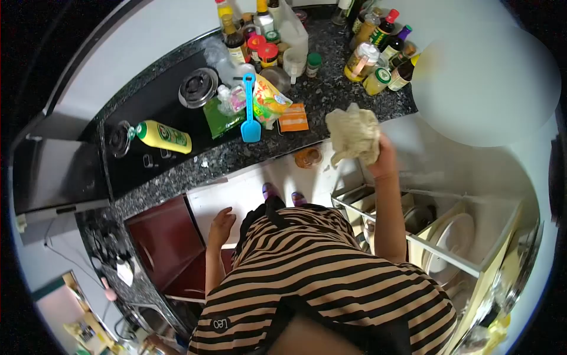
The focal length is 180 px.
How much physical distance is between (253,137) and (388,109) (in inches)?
20.62

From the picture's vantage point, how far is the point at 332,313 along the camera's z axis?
6.12 inches

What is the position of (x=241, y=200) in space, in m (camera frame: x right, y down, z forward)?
(-0.334, 0.147, 1.351)

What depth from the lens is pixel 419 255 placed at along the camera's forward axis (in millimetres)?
415

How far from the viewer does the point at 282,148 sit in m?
0.588

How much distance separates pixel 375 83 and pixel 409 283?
60.7cm

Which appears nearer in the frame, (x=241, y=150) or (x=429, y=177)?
(x=241, y=150)

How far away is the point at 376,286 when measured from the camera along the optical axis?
0.555ft

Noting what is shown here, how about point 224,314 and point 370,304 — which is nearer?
point 370,304

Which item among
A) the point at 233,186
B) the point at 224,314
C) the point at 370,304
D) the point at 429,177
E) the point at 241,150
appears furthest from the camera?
the point at 233,186

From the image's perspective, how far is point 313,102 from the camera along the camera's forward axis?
58.2 cm

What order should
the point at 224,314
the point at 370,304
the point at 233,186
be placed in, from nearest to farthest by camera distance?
the point at 370,304 < the point at 224,314 < the point at 233,186

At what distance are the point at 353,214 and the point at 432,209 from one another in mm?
524

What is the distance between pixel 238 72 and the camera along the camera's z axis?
19.68 inches

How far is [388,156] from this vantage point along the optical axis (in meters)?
0.360

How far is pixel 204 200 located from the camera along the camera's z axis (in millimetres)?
1391

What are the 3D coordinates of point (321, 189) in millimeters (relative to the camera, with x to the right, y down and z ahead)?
(288, 68, 1444)

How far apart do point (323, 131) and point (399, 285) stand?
1.688 feet

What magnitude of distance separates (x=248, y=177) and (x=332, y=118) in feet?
3.313

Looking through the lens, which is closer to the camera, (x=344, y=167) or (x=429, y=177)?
(x=429, y=177)

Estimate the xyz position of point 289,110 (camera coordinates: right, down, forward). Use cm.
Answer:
(1.2, -22.5, 55.6)

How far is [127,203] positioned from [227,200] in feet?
2.671

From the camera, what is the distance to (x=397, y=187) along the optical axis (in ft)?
1.196
